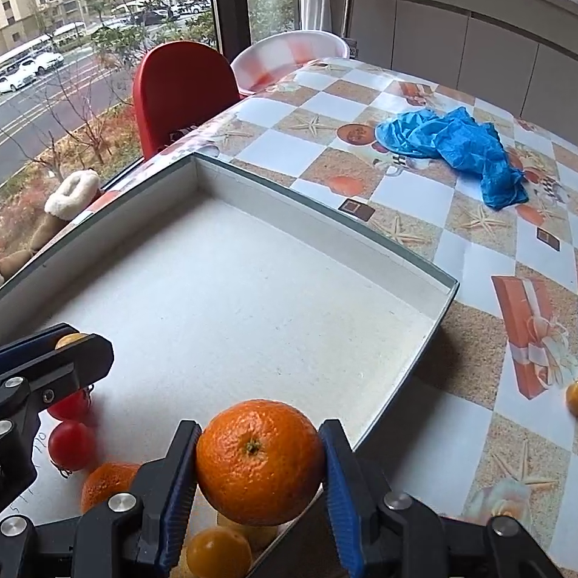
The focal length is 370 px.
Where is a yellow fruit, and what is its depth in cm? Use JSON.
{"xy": [258, 535], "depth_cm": 13.2}
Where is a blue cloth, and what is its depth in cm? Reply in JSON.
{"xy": [471, 146], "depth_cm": 27.4}
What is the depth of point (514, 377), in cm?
18.1
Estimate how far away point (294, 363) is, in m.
0.20
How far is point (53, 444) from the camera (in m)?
0.15
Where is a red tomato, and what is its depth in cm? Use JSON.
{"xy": [73, 439], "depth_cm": 15.5}
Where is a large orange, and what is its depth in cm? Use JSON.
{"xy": [258, 453], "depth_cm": 9.6}
